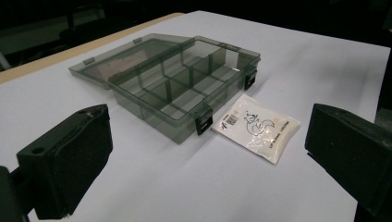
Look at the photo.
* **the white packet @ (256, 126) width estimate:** 0.080 metres.
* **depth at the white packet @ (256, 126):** 0.248 metres.
